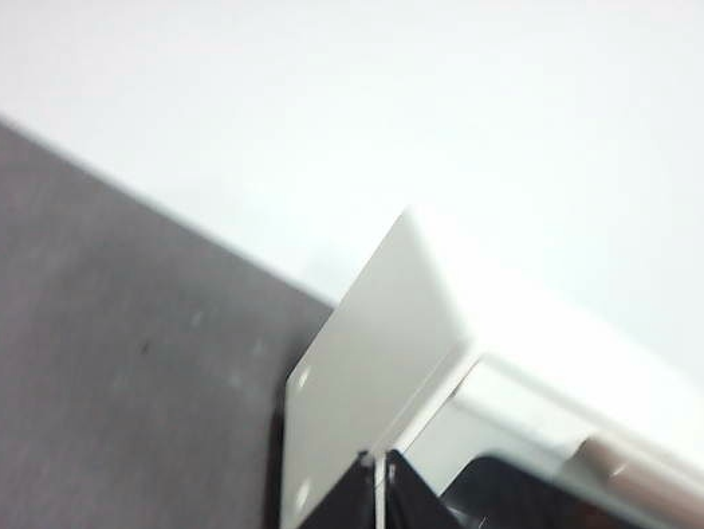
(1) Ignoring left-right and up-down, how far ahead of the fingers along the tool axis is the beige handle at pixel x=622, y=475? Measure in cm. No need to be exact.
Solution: 12 centimetres more.
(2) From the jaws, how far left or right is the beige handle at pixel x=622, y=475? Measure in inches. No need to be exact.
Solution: Just about 4 inches right.
